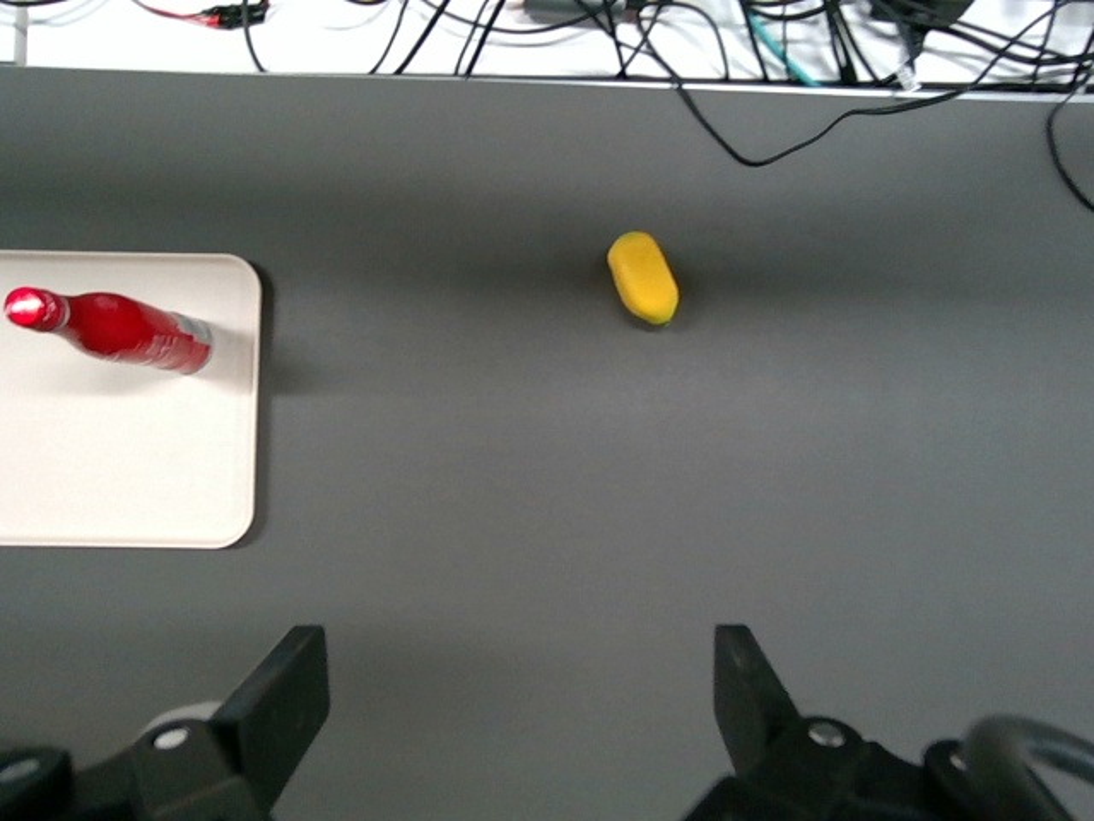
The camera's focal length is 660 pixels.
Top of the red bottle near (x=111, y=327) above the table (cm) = 18.4
